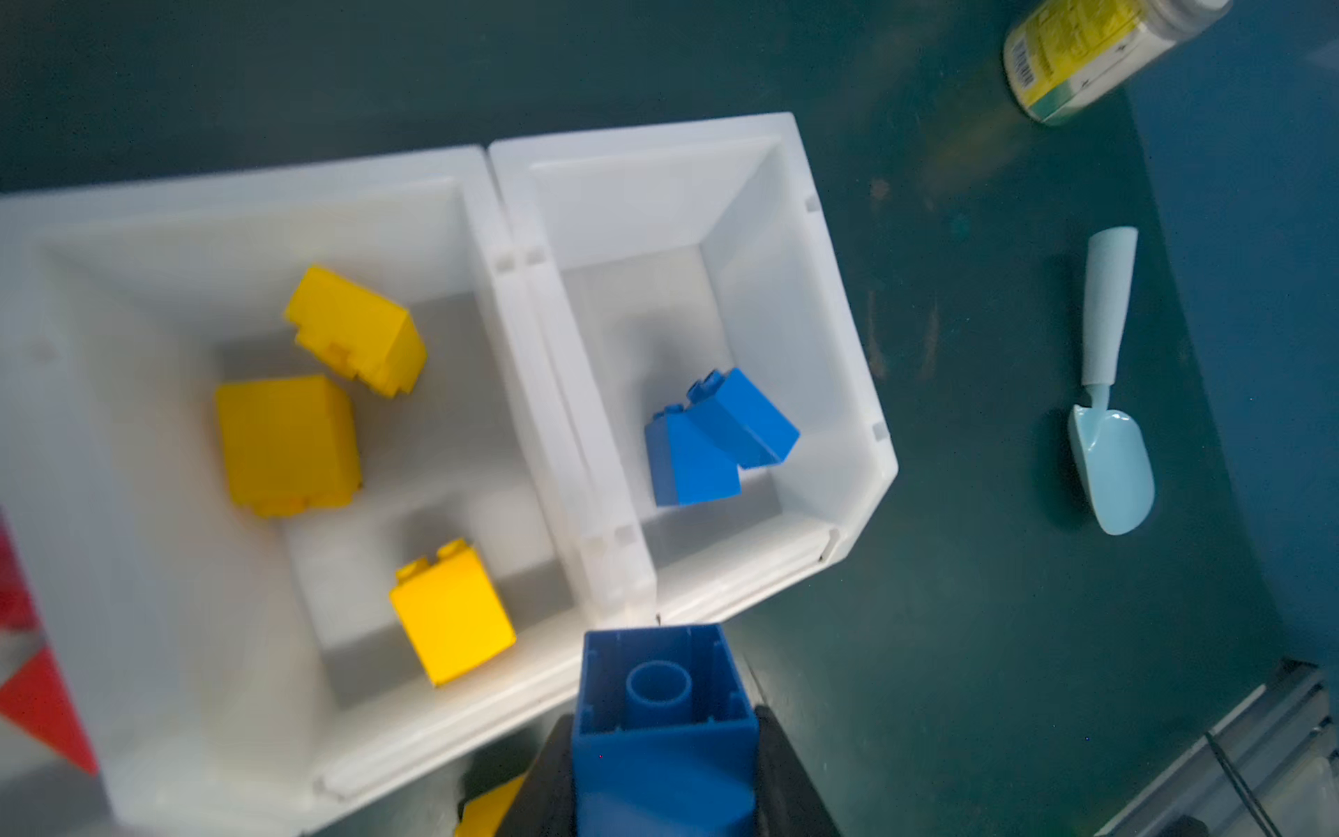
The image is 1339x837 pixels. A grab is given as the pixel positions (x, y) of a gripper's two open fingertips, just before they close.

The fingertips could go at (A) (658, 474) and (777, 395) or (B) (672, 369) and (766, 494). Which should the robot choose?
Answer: B

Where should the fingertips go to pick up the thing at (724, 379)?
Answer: [[650, 392], [770, 479]]

